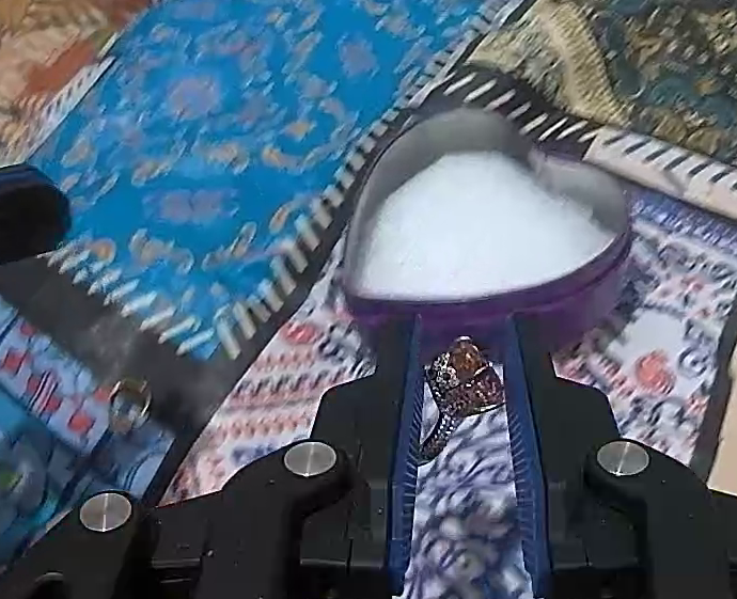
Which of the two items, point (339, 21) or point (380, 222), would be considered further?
point (339, 21)

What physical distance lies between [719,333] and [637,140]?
0.101m

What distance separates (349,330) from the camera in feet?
0.843

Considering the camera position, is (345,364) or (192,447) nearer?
(192,447)

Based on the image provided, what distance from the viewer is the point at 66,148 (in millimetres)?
329

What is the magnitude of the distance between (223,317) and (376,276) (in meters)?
0.068

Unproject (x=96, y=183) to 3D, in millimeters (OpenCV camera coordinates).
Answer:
(-133, -51, 299)

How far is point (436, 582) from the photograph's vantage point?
0.170m

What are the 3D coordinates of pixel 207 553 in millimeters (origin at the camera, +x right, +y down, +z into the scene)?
(-19, 29, 70)

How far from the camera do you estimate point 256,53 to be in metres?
0.358

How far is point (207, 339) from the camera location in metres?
0.245

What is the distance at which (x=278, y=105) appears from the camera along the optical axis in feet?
1.082

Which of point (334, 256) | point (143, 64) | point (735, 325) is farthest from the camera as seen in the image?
point (143, 64)

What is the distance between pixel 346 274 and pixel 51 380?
0.130 metres

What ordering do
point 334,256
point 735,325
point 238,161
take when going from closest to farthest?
point 735,325 < point 334,256 < point 238,161

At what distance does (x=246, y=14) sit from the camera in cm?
38.9

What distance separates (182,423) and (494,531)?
0.381ft

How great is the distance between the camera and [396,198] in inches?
9.71

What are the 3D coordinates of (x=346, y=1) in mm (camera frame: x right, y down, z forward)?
(-16, -180, 374)

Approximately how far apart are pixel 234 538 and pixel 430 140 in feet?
0.682

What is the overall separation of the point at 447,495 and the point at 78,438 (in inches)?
5.45

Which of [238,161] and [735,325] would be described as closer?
[735,325]

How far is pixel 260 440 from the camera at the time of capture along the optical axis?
22.7 cm
